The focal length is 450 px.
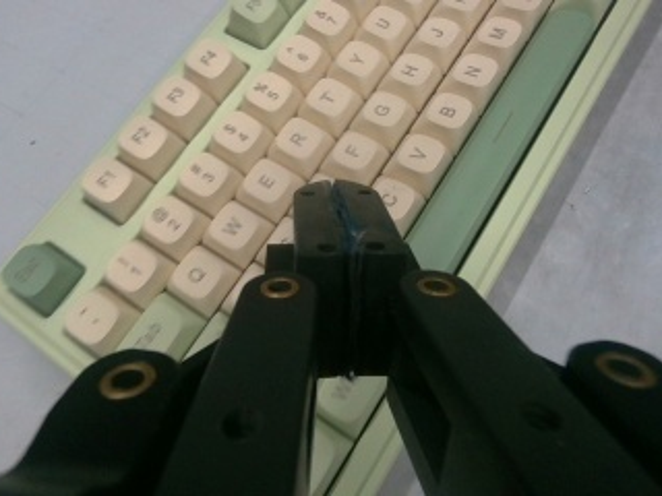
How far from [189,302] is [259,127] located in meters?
0.063

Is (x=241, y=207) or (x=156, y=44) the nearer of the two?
(x=241, y=207)

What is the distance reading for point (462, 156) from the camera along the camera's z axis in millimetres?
148

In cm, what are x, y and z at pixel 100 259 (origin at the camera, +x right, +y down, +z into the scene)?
(-7.7, 0.4, 14.6)

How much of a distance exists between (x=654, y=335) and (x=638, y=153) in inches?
2.66

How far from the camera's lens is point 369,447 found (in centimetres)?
12.4

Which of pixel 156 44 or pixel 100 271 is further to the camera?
pixel 156 44

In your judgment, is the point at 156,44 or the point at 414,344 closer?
the point at 414,344

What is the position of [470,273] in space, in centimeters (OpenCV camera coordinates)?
(4.2, 0.8, 13.9)

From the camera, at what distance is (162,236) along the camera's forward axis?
14.0 centimetres

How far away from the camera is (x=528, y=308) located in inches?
6.07

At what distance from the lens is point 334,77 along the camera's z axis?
0.161 metres

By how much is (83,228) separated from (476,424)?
0.143 metres

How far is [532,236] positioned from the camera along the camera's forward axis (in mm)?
163

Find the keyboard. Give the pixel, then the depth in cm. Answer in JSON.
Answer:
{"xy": [212, 176], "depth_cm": 14.6}

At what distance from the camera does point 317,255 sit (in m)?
0.084

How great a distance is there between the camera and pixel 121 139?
149 mm

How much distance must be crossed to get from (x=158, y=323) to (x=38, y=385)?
72mm
